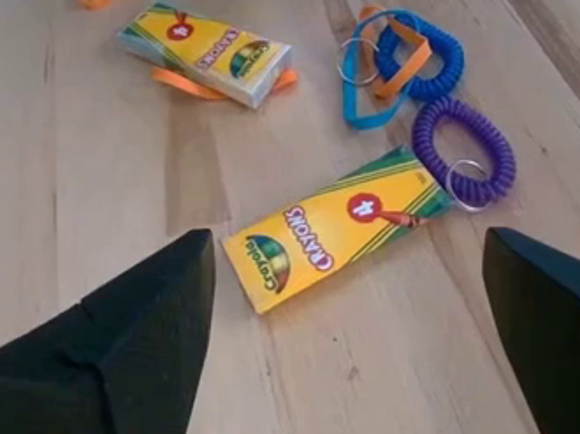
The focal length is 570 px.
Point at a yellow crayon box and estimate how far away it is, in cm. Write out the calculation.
Location: (301, 245)
Edge pixels: (240, 278), (431, 177)
Size in pixels = sqrt((431 - 240)^2 + (278 - 177)^2) = 216 px
True size: about 9.5 cm
Distance from the camera = focal length * true size / size in pixels = 570 * 9.5 / 216 = 25.1 cm
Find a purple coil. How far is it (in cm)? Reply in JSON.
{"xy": [480, 192], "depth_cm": 25.6}
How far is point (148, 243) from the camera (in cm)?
26.3
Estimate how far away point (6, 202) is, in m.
0.283
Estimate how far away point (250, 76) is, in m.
0.294
